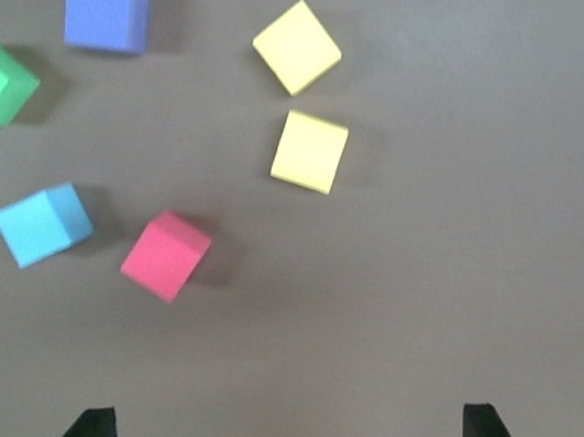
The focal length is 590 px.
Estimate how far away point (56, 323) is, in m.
0.660
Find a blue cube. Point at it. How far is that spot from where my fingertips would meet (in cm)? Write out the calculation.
Where the fingertips would meet: at (291, 416), depth ≈ 16.4 cm
Blue cube: at (47, 222), depth ≈ 57.7 cm
Forward = object depth - fingertip depth = 57.7 - 16.4 = 41.3 cm
Right of the fingertips ≈ -26.7 cm
Down from the fingertips ≈ -4.0 cm
Straight-line distance = √(forward² + right² + down²) = √(41.3² + (-26.7)² + (-4.0)²) = 49.3 cm
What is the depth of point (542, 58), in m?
0.607
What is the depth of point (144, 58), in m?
0.612
